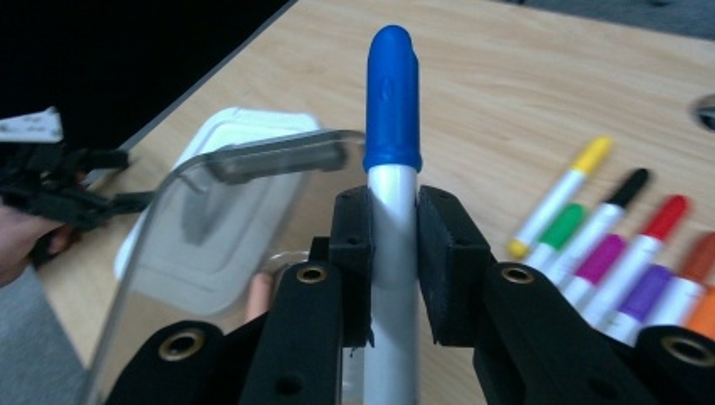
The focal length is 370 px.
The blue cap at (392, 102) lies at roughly 11 cm from the camera.
